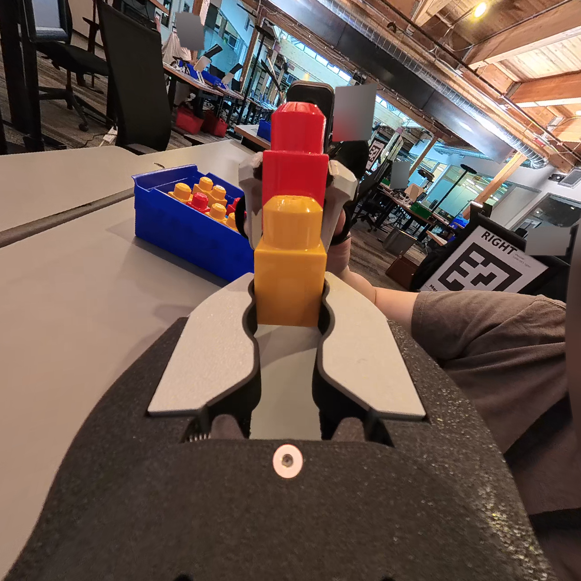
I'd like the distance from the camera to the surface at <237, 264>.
Around 42.3cm.
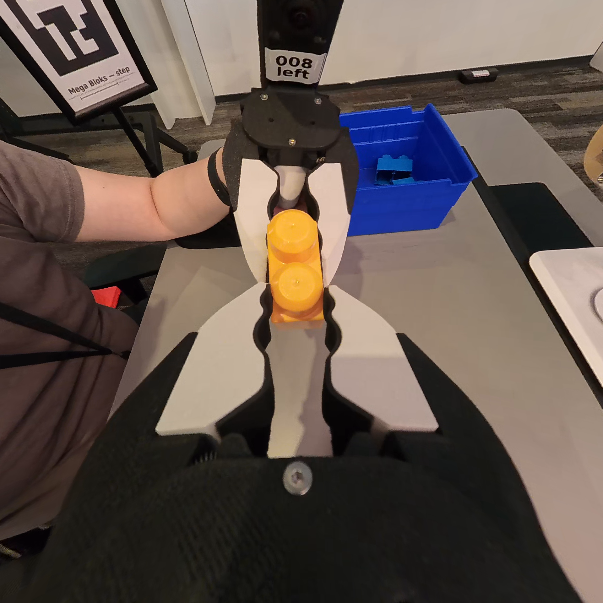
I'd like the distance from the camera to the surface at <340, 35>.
Around 206.4cm.
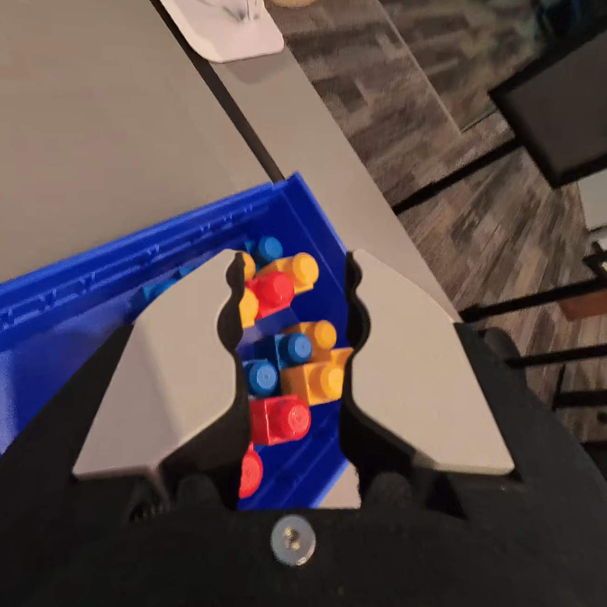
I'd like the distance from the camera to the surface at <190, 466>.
Around 6.8cm.
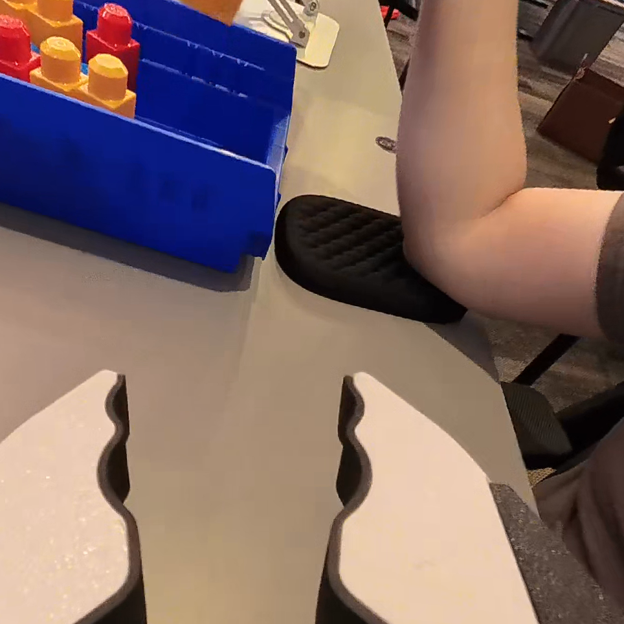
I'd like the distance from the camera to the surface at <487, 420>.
Around 42.5cm.
